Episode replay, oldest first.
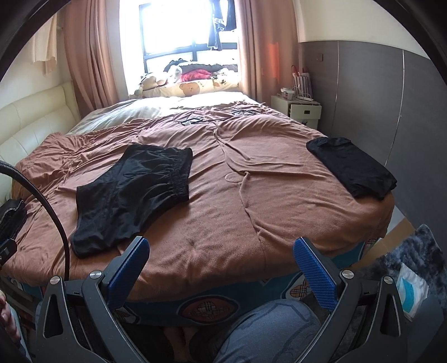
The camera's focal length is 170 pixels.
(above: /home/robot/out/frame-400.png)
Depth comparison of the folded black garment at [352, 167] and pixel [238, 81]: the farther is pixel [238, 81].
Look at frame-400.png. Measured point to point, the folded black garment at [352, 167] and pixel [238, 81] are 62.7 in apart.
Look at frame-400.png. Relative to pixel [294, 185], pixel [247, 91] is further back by 46.4 in.
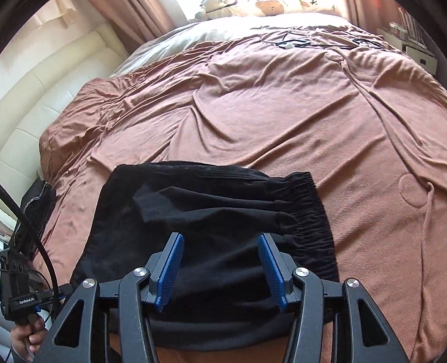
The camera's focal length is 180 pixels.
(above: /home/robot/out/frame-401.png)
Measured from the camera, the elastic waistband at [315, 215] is 6.5 in away.
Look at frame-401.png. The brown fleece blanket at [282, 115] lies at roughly 11.3 in from the camera.
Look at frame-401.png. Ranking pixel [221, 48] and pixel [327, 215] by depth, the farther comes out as pixel [221, 48].
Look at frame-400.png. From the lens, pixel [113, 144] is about 26.7 in away.
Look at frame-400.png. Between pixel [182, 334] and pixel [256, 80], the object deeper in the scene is pixel [256, 80].
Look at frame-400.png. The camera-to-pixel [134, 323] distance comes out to 14.0 in.
